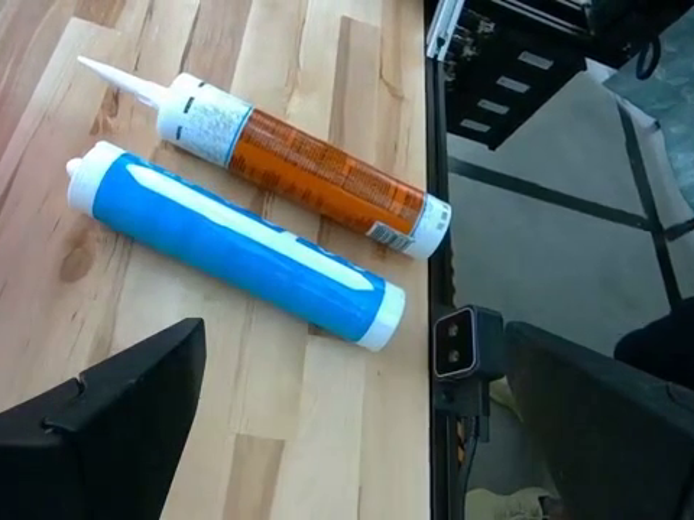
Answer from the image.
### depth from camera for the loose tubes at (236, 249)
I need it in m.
around 0.288 m

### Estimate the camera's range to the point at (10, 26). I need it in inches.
around 13.5 in

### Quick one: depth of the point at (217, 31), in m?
around 0.420 m

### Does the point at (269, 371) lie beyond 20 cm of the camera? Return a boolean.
true

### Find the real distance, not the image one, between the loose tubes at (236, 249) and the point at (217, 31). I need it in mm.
around 247 mm

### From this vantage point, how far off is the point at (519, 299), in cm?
around 157.4 cm

